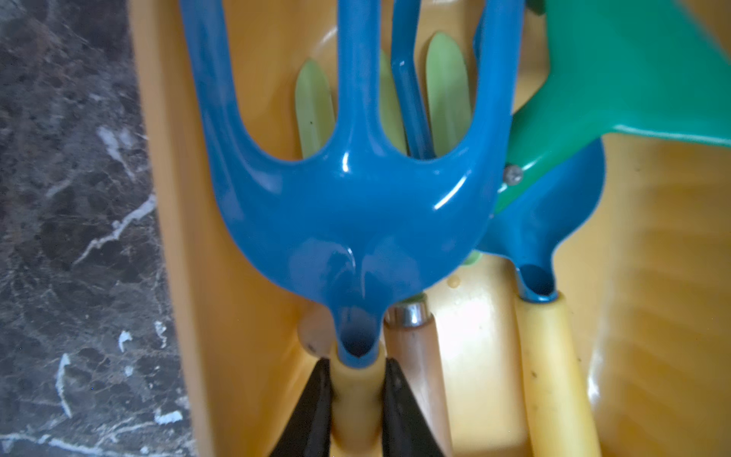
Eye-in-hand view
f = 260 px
* **point (85,390) camera depth:** 15.4cm
* **camera-to-wooden handle @ (415,376) distance:** 10.9cm
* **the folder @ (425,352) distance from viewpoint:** folder not found
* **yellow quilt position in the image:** no yellow quilt visible
